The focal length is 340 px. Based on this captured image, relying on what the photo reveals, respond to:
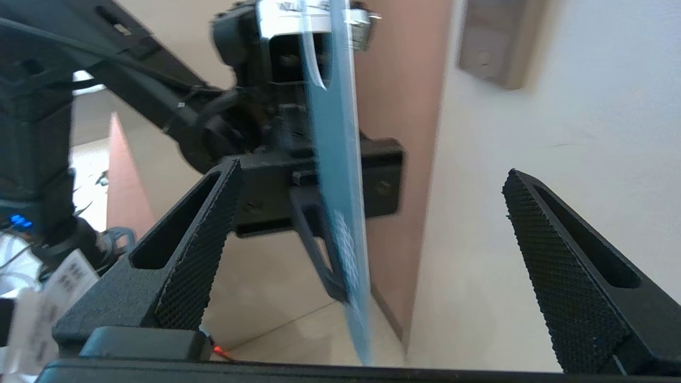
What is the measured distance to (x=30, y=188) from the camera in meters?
0.406

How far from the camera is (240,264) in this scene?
0.807 m

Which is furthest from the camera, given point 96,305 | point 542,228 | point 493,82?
point 493,82

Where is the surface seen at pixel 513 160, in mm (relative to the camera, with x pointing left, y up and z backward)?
(-176, 33, -353)

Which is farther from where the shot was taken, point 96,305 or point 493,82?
point 493,82

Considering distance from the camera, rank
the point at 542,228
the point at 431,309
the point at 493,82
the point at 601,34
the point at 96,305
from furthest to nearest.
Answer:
1. the point at 431,309
2. the point at 493,82
3. the point at 601,34
4. the point at 542,228
5. the point at 96,305

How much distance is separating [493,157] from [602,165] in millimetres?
115

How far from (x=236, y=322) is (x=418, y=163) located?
65.4 centimetres

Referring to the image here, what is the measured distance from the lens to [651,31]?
215 mm

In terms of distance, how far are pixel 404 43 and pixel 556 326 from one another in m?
0.485

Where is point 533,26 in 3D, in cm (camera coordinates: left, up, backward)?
(-15.5, 13.4, -27.4)

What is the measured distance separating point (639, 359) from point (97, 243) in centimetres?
63.8

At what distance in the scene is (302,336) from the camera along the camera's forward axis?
0.962 meters

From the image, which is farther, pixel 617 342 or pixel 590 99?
pixel 590 99

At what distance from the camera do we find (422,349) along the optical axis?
79.6 cm

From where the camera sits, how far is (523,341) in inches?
17.49

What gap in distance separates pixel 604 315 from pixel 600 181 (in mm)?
259

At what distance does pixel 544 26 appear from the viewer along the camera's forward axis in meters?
0.274

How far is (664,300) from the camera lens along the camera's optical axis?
0.071 meters

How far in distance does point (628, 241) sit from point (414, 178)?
0.354 meters

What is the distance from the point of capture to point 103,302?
6.6cm

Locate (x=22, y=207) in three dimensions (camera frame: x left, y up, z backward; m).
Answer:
(0.397, -0.018, -0.419)
